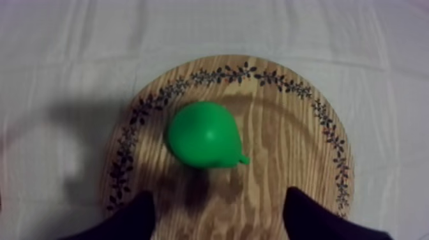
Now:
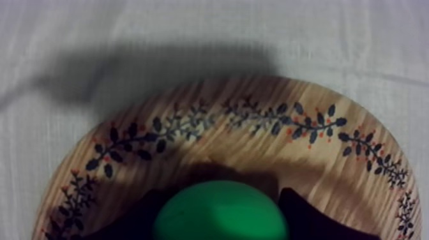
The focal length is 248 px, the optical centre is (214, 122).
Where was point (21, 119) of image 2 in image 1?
[88, 91]
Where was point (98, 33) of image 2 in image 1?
[135, 45]
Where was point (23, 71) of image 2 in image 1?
[89, 65]
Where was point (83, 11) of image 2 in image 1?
[124, 33]
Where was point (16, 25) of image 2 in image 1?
[79, 39]
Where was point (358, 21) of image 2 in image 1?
[275, 28]
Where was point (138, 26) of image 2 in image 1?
[156, 41]
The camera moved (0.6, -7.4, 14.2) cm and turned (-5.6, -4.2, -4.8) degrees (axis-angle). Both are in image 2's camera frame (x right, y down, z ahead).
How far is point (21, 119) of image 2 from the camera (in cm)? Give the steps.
In image 1: (88, 91)
Lens distortion: too large to triangulate
Depth ≈ 13.3 cm
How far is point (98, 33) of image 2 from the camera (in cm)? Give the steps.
In image 1: (135, 45)
Lens distortion: too large to triangulate
Depth ≈ 13.9 cm
